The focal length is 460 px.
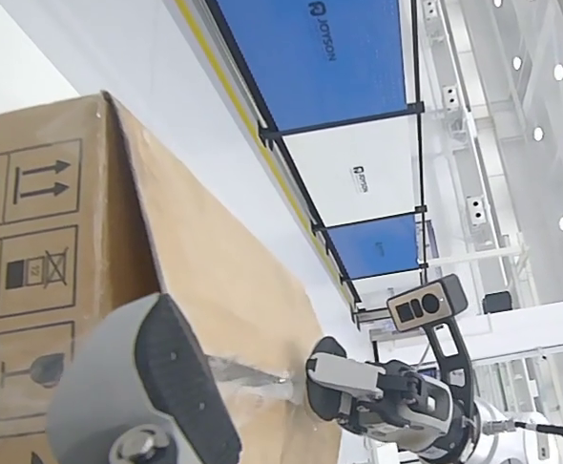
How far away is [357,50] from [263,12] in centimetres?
55.7

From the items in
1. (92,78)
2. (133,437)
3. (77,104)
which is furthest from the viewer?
(92,78)

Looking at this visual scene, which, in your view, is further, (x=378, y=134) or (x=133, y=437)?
(x=378, y=134)

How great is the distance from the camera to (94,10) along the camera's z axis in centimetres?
182.8

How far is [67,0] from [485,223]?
6.189 m

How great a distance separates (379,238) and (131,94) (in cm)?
315.3

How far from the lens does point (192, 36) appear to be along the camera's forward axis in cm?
263.2

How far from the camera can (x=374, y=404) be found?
1.007ft

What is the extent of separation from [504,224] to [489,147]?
125.8 cm

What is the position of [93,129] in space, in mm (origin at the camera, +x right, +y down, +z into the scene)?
(-73, -39, 211)

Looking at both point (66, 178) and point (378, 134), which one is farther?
point (378, 134)

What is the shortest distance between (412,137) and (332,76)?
0.823 meters

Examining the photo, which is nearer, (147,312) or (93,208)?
(147,312)

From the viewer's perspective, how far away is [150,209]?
8.13 inches

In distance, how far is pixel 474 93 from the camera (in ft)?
23.230

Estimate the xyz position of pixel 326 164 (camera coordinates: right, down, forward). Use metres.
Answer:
(0.369, -0.545, 3.842)

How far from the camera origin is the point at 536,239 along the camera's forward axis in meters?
6.355

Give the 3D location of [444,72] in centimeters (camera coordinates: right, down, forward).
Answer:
(238.2, -240.9, 682.9)

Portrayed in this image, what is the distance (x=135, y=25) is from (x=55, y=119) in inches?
81.44

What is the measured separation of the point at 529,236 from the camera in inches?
252.39

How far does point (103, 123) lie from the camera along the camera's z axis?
212 mm

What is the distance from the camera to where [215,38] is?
292.5 cm

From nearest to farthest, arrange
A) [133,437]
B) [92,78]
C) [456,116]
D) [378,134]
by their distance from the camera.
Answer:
[133,437] → [92,78] → [378,134] → [456,116]
